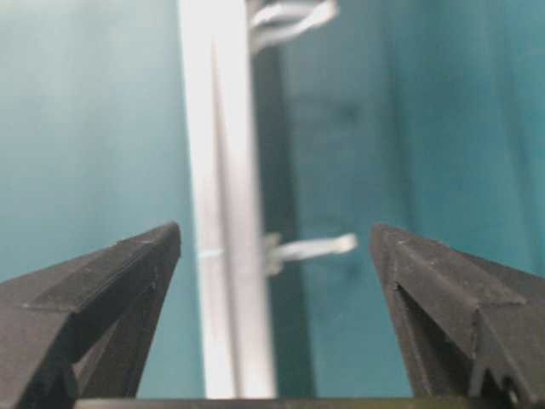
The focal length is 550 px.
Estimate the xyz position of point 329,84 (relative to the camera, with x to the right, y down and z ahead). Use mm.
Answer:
(33, -72, 314)

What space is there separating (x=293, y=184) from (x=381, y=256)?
0.176m

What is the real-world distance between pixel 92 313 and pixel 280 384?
0.223m

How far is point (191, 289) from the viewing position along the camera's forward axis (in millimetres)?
314

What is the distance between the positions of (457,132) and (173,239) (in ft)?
0.723

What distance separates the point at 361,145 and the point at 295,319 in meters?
0.105

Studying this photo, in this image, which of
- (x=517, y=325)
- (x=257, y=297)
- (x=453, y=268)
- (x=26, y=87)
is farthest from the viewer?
(x=26, y=87)

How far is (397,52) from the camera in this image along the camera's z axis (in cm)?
31.5

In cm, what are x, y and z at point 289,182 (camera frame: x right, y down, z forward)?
(1.0, -1.7, 31.6)

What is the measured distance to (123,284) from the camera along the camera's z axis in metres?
0.111

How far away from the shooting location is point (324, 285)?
1.023ft

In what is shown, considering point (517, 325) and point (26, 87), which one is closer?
point (517, 325)

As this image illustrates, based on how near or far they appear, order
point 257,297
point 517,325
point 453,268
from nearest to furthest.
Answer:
point 517,325 < point 453,268 < point 257,297

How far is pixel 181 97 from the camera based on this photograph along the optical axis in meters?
0.321

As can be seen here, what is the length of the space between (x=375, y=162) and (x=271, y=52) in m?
0.087

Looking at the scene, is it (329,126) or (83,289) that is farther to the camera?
(329,126)

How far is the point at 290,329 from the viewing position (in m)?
0.308

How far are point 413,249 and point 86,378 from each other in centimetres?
7.6

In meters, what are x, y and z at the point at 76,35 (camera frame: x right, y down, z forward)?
(-0.117, -0.106, 0.331)

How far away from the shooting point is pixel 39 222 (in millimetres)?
321

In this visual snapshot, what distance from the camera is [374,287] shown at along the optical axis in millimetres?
311

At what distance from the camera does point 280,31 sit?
0.308m

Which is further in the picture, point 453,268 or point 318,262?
point 318,262
